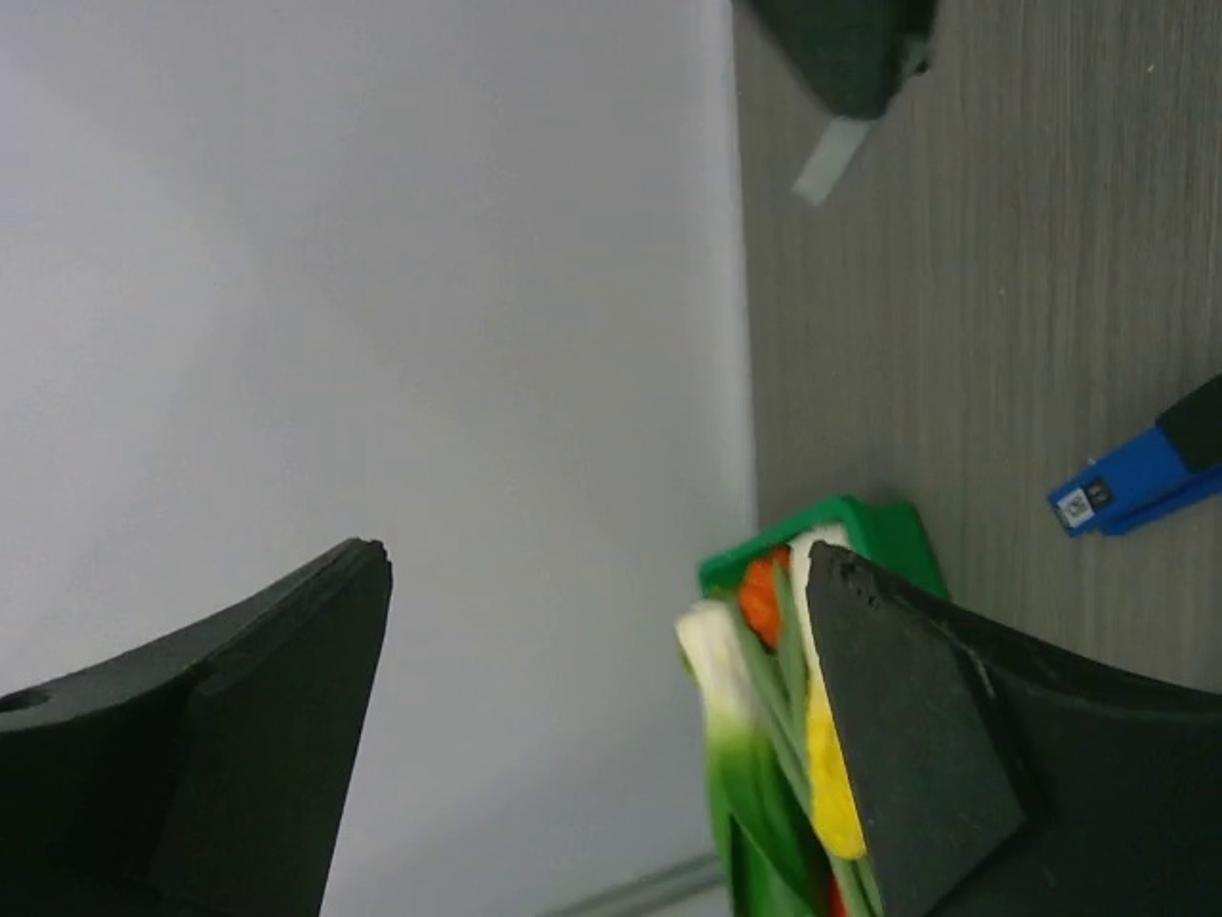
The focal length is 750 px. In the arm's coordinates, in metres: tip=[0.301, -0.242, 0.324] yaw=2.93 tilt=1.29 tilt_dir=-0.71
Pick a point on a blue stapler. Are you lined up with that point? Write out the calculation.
Blue stapler: at (1169, 467)
Going straight down, the gripper lands: right of the image
Error right in the image ≈ -0.059 m
Error up in the image ≈ -0.039 m
Image right, in the arm's axes = (cos(yaw), sin(yaw)) = (cos(2.93), sin(2.93)) = (-0.978, 0.210)
Image up, in the arm's axes = (-sin(yaw), cos(yaw)) = (-0.210, -0.978)
Move = error right · image right + error up · image up = -0.059 · (-0.978, 0.210) + (-0.039) · (-0.210, -0.978) = (0.066, 0.026) m
New position = tip + move = (0.301, -0.242) + (0.066, 0.026) = (0.367, -0.216) m
Distance to move = √(0.066² + 0.026²) = 0.071 m
Lined up (within 0.02 m)? 0.071 ≥ 0.02, so no
